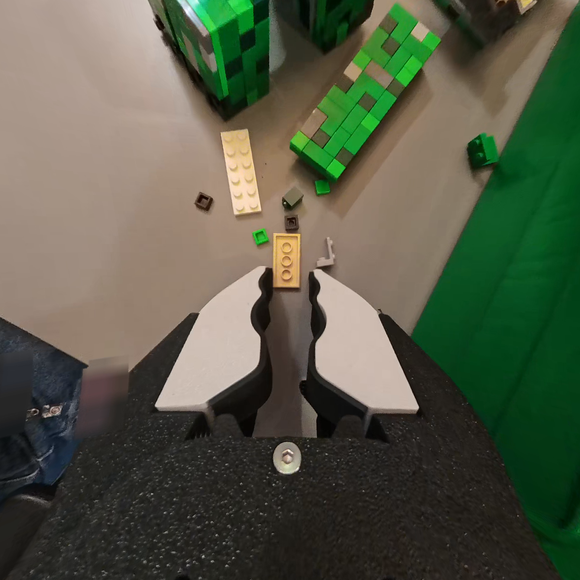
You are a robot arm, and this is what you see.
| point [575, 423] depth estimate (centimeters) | 5.8 |
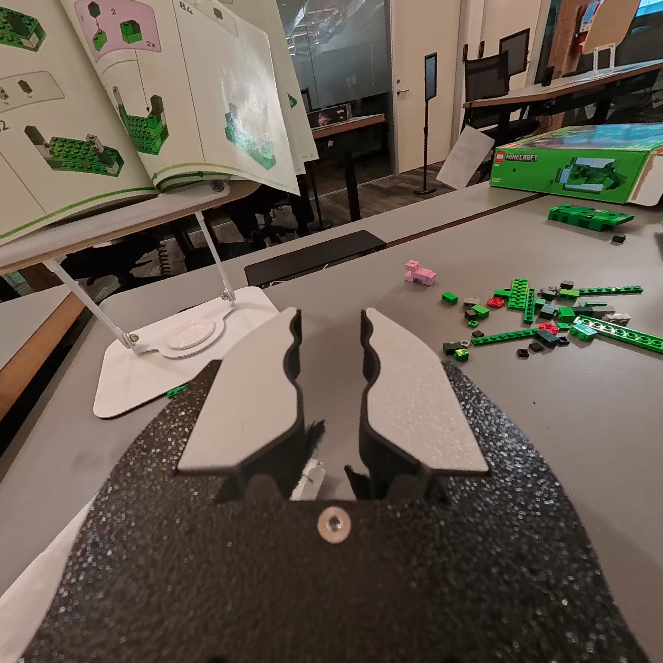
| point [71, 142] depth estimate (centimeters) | 21.7 |
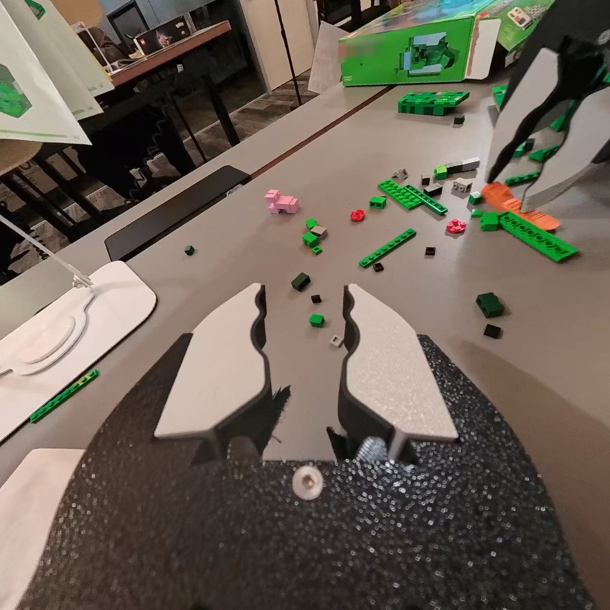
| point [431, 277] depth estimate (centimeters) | 21.5 |
